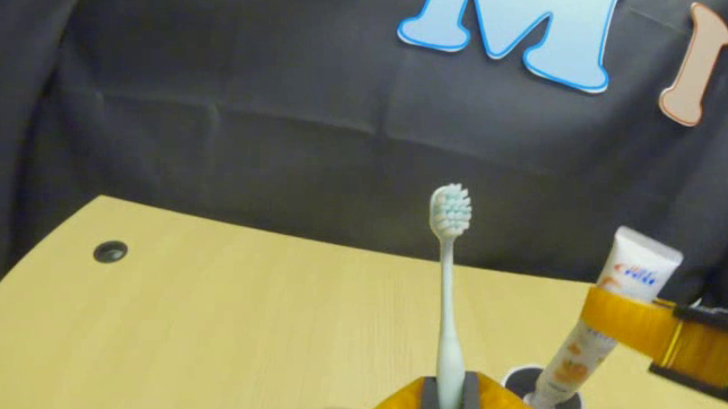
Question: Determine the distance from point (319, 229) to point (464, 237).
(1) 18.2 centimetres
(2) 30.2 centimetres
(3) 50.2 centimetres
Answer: (2) 30.2 centimetres

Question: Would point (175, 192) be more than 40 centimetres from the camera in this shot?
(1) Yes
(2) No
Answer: (1) Yes

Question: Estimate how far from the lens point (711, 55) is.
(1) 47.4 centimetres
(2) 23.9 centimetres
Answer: (1) 47.4 centimetres

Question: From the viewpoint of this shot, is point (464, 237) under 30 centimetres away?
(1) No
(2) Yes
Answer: (1) No

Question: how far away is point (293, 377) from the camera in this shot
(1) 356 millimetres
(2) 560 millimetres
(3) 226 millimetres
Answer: (1) 356 millimetres

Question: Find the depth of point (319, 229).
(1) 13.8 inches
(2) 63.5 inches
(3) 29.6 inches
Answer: (3) 29.6 inches

